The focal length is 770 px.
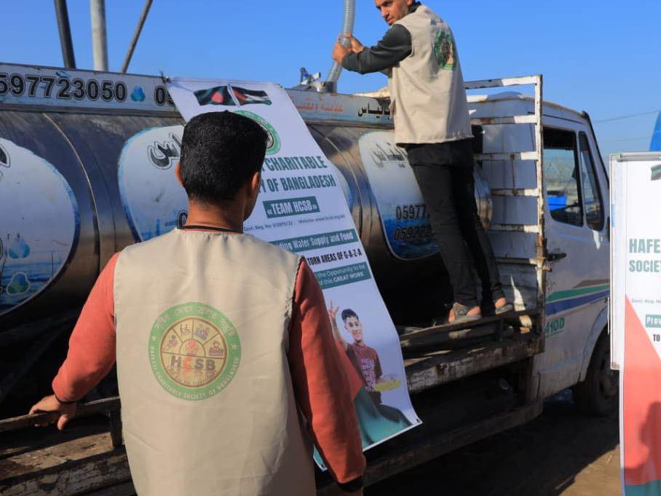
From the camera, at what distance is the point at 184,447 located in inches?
75.5

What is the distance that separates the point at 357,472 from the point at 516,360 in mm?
3428

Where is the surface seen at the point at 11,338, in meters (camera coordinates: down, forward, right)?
(0.39, 3.35, -1.35)

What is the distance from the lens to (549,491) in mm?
5161

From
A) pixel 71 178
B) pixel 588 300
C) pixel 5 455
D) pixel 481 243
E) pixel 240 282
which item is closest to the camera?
pixel 240 282

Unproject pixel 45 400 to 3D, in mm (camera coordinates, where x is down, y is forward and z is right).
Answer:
(467, 2384, -864)

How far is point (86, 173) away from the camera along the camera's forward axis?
12.0ft

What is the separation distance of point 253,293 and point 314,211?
224 cm

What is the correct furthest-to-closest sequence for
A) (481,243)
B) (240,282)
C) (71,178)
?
1. (481,243)
2. (71,178)
3. (240,282)

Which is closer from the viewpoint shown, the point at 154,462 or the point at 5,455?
the point at 154,462

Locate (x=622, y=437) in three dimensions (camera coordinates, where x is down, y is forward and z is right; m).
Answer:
(1.10, 4.31, 1.70)

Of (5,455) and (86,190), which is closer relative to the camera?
(5,455)

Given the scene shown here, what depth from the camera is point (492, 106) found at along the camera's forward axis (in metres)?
5.79

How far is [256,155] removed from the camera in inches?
80.8

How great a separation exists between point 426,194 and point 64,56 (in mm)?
4085

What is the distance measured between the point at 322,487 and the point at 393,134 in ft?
8.92

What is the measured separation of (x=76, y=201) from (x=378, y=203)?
2027mm

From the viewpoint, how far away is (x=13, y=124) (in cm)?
359

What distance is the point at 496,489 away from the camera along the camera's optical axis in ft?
17.1

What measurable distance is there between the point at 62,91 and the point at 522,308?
133 inches

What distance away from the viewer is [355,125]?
17.5 feet

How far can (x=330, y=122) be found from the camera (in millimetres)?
5152
